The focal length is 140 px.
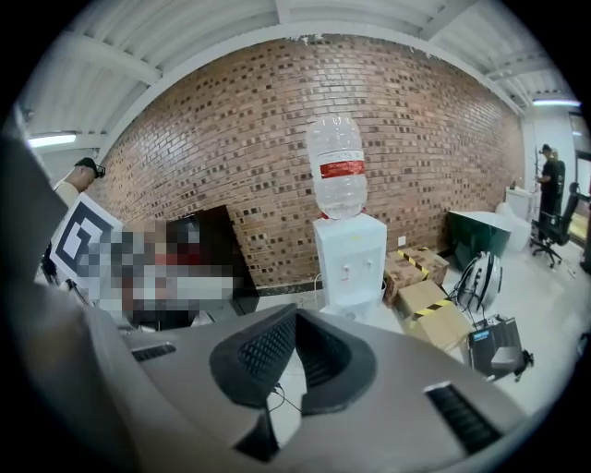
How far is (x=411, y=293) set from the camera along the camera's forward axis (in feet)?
2.566

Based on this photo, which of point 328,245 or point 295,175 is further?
point 295,175

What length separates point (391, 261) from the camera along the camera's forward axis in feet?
3.471

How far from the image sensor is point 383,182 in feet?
3.238

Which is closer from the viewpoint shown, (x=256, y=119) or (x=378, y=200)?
(x=256, y=119)

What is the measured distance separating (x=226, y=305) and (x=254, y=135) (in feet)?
4.281

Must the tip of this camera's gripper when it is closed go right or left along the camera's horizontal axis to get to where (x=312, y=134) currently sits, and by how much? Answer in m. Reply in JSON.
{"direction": "right", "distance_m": 0.070}

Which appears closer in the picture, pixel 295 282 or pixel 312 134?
pixel 312 134

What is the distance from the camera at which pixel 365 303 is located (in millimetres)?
764

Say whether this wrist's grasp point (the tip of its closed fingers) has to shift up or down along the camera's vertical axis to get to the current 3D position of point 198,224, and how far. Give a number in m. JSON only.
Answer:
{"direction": "up", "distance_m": 0.115}

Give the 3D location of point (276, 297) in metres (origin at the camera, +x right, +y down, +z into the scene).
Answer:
(-0.213, 0.646, 1.354)

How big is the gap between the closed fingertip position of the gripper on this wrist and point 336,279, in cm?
57.4

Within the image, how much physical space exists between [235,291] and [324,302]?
775mm

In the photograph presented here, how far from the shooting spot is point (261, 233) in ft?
3.870

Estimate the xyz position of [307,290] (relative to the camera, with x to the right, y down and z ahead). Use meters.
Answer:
(0.109, 0.563, 1.359)

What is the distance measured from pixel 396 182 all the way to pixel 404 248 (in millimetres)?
648

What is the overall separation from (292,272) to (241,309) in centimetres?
56.5

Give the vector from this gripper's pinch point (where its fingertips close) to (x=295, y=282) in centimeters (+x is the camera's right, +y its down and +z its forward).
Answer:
(-0.6, 41.9, 124.9)

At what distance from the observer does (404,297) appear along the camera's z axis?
2.553ft

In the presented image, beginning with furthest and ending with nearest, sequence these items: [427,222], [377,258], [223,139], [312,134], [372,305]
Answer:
[427,222], [223,139], [372,305], [377,258], [312,134]

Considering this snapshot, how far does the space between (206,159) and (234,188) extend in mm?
366

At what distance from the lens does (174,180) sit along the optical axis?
3.344 feet

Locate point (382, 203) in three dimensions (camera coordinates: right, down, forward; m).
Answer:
(0.720, -0.266, 1.051)

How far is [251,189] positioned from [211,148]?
501 mm

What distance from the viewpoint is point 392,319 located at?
0.845 metres

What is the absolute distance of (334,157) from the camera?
475 millimetres

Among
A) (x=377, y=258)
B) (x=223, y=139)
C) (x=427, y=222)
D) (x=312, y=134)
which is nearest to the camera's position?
(x=312, y=134)
